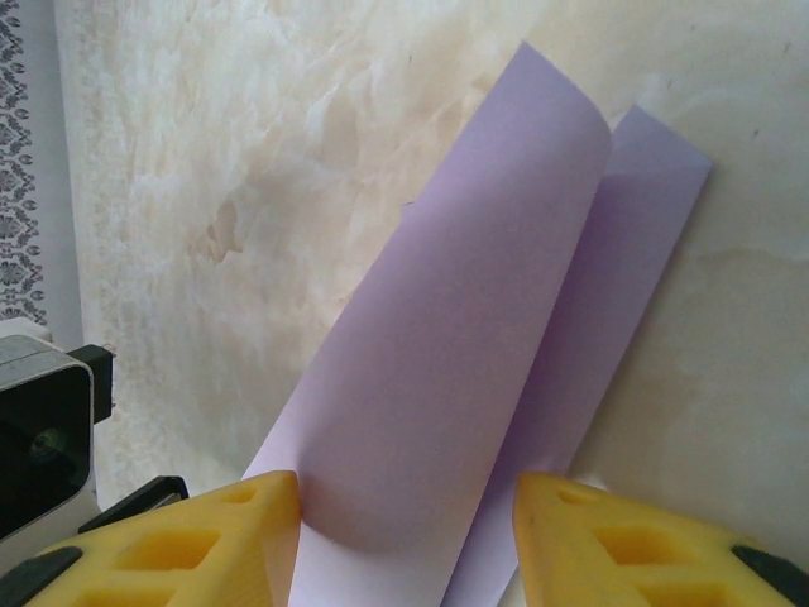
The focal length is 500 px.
[request] From the camera's perspective on the wrist, up or down to point at the paper at x=395, y=423?
[reply] up
[request] What left-right shift would put the TCP in line with the paper at x=395, y=423 (centimetres)?
[reply] left 0.2
